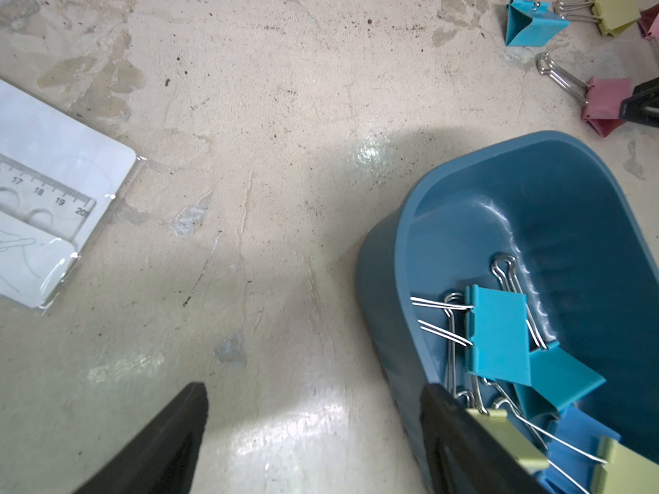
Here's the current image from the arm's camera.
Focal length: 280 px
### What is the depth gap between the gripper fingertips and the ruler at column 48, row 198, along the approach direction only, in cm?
5.8

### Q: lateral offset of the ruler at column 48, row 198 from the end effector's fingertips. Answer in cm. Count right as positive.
-12.4

